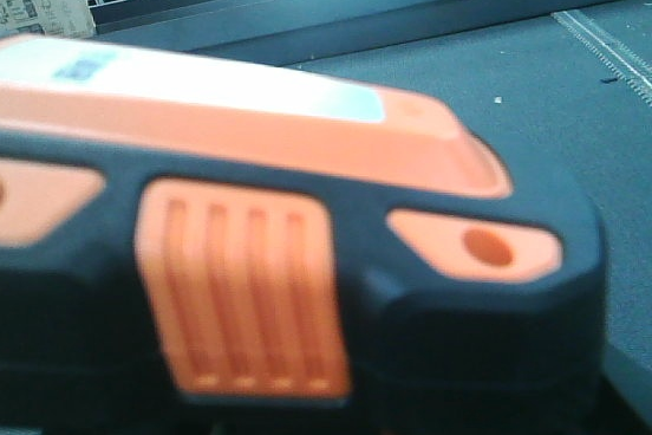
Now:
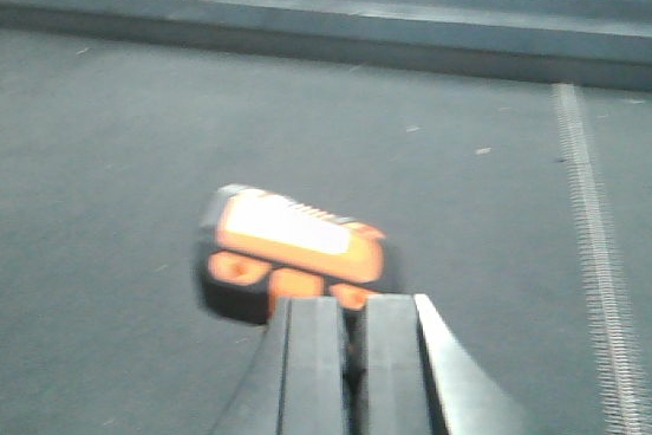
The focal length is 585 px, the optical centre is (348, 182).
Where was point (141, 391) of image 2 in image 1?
out of view
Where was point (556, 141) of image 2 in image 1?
[590, 63]
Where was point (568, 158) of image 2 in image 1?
[622, 74]
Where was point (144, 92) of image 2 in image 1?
hidden
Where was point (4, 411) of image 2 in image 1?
out of view
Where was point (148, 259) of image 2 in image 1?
hidden
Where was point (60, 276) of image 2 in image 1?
out of view
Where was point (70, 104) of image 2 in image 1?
out of view
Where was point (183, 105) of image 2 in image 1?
hidden
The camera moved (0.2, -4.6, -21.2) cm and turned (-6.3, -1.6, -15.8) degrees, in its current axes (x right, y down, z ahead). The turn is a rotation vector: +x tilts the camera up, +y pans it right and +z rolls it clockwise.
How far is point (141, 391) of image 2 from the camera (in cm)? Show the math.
Same point in image 1: out of view, so can't triangulate
Estimated depth ≈ 41.9 cm
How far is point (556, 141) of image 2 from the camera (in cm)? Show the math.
Same point in image 1: (590, 63)
Lens distortion: small
With the camera's turn undone = (590, 63) rotated by (6.3, 1.6, 15.8) degrees = (648, 69)
Shift in x = 648 − 556 = 92 px
Pixels from centre = 648 − 348 = 300 px
Depth = (focal length × move right − pixels from centre × move ahead) ÷ shift = (585 × 0.2 − 300 × (-21.2)) ÷ 92 = (117 − (-6360)) ÷ 92 = 6477 ÷ 92 = 70.4 cm
